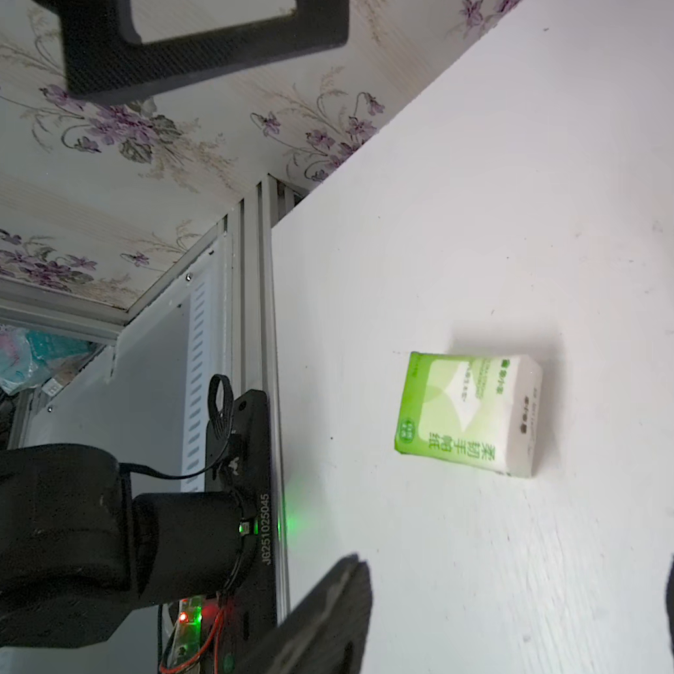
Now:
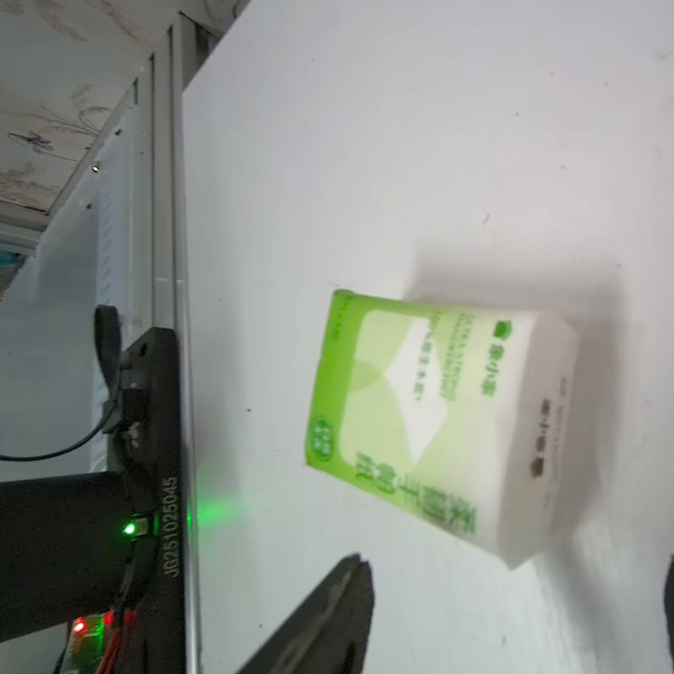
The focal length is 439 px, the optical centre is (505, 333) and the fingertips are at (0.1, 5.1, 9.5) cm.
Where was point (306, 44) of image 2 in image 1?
[372, 204]
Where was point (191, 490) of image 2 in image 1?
[280, 502]
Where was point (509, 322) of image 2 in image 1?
[508, 359]
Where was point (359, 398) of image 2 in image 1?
[429, 405]
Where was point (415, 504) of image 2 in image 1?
[463, 453]
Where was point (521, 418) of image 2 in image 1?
[515, 403]
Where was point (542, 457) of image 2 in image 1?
[525, 424]
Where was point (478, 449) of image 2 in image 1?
[495, 419]
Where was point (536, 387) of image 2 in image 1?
[522, 390]
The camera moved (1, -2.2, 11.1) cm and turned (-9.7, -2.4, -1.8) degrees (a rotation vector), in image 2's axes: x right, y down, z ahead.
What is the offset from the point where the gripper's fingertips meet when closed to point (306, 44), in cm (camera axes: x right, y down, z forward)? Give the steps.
Same point in image 1: (372, 204)
Lens distortion: small
With the camera's turn undone = (372, 204) rotated by (9.7, 2.4, 1.8) degrees = (389, 116)
Parallax in x = 389 - 306 = 83 px
Pixels from centre = 389 - 505 = -116 px
Depth = (focal length · move right - pixels from centre · move ahead) / parallax = (439 · 1 - (-116) · 11.1) / 83 = (439 - (-1287.6)) / 83 = 1726.6 / 83 = 20.8 cm
Right of the camera ≈ -9.4 cm
Down from the camera ≈ -12.8 cm
From the fingertips = (right, down, depth) - fingertips = (-9.4, -12.8, 20.8) - (0.1, 5.1, 9.5) = (-9.5, -17.9, 11.3) cm
If I closed now, would that point be between the fingertips? no
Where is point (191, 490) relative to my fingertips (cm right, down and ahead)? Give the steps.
Same point in image 1: (280, 502)
Lens distortion: small
With the camera's turn undone = (280, 502) rotated by (9.7, 2.4, 1.8) degrees = (309, 412)
Parallax in x = 309 - 191 = 118 px
Pixels from centre = 309 - 505 = -196 px
Depth = (focal length · move right - pixels from centre · move ahead) / parallax = (439 · 1 - (-196) · 11.1) / 118 = (439 - (-2175.6)) / 118 = 2614.6 / 118 = 22.2 cm
Right of the camera ≈ -15.9 cm
Down from the camera ≈ 7.4 cm
From the fingertips = (right, down, depth) - fingertips = (-15.9, 7.4, 22.2) - (0.1, 5.1, 9.5) = (-16.0, 2.3, 12.7) cm
If I closed now, would that point be between the fingertips? no
